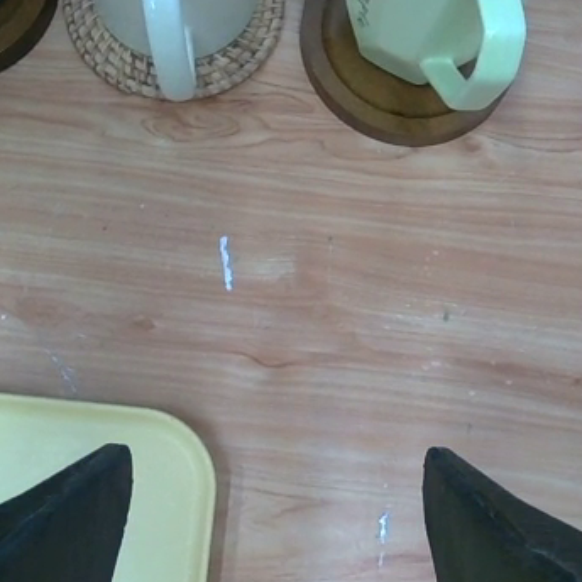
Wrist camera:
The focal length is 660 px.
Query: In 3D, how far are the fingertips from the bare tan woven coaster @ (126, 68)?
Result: Around 9.7 in.
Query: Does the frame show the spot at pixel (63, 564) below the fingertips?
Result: Yes.
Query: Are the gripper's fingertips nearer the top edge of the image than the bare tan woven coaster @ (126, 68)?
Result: No.
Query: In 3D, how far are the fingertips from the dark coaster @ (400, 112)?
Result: Around 9.0 in.
